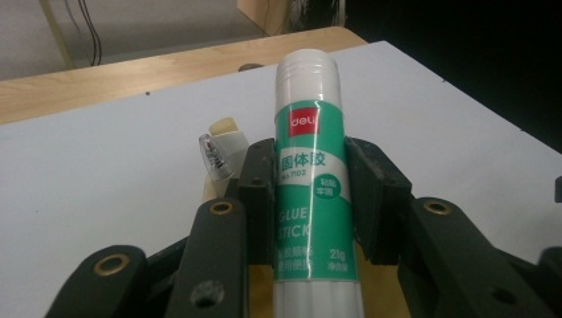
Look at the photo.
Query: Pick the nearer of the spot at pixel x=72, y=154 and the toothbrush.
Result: no toothbrush in this image
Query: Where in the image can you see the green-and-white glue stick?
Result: x=312, y=172
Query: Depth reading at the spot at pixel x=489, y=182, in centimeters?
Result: about 30.3 cm
